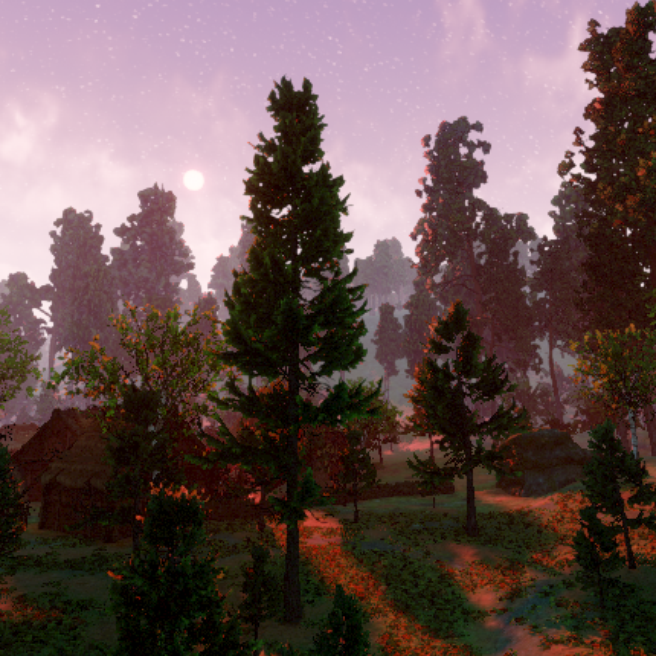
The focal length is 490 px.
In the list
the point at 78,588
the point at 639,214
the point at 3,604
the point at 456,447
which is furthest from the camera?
the point at 639,214

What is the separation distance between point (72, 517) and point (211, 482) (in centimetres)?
888

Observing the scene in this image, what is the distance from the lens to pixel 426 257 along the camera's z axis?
7790cm

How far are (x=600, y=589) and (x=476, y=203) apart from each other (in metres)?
64.5

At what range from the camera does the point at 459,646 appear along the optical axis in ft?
62.9

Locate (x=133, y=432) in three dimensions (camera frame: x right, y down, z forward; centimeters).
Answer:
(-909, 479, 2369)

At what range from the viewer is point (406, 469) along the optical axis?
5585 centimetres

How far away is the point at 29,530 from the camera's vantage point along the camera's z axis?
3478 centimetres

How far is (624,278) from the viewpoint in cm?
4947

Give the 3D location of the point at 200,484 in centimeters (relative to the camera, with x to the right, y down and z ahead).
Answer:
(-910, 1108, 3644)

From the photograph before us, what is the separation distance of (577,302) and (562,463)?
834 inches

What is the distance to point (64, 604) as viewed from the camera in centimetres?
2112

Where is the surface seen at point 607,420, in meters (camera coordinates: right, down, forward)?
(13.02, 4.18, 22.53)

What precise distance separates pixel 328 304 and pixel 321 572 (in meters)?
14.2

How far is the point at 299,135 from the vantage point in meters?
23.1

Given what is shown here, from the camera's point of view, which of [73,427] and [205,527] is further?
[73,427]

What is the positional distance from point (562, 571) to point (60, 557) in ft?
85.0

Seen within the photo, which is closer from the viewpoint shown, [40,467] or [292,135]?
[292,135]

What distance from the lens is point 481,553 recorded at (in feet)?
90.9

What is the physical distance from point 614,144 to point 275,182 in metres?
36.8

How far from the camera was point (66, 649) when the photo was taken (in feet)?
58.2

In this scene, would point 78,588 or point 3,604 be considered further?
point 78,588

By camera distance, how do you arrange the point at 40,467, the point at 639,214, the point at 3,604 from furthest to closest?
1. the point at 40,467
2. the point at 639,214
3. the point at 3,604
